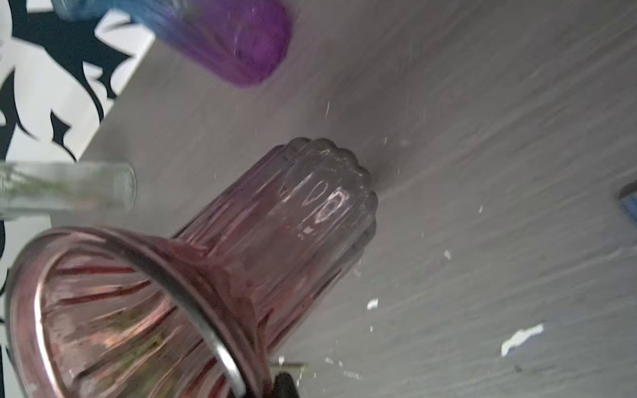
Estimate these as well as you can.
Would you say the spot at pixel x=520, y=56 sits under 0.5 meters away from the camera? Yes.
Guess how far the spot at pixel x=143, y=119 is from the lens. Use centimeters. 55.4 centimeters.
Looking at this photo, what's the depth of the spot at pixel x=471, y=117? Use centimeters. 29.8 centimeters.
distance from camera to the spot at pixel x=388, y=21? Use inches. 13.1 inches.
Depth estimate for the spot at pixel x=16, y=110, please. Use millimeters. 539 millimeters.
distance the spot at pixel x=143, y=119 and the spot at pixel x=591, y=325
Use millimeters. 613 millimeters.
